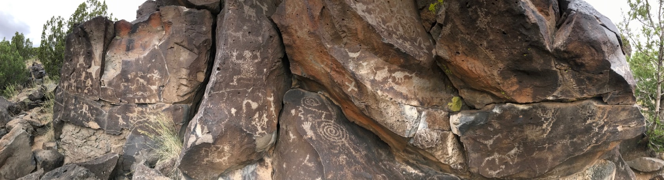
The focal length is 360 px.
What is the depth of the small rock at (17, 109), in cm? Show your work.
Opposite edges: (7, 109), (27, 106)
Real span: about 32.6 cm
Span in the image = sqrt((27 - 7)^2 + (109 - 106)^2) = 20 px
Depth = focal length * real span / span in the image = 360 * 32.6 / 20 = 586.8 cm
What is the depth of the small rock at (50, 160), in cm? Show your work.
Opposite edges: (34, 157), (63, 157)
Real span: about 35.2 cm
Span in the image = 63 - 34 = 29 px
Depth = focal length * real span / span in the image = 360 * 35.2 / 29 = 437.0 cm
